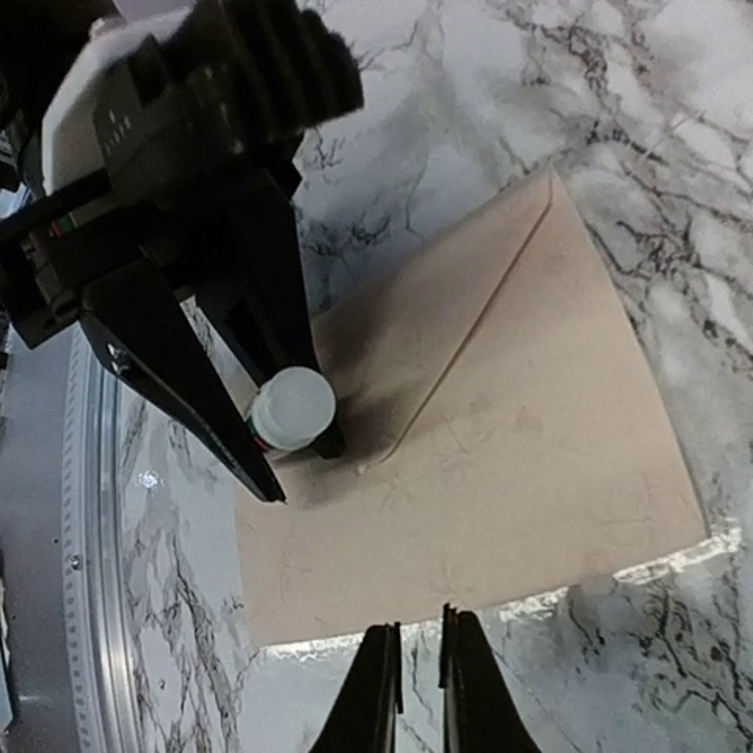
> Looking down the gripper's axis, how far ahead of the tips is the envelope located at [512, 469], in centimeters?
About 4.9 cm along the axis.
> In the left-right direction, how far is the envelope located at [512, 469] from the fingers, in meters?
Something like 0.028 m to the right.
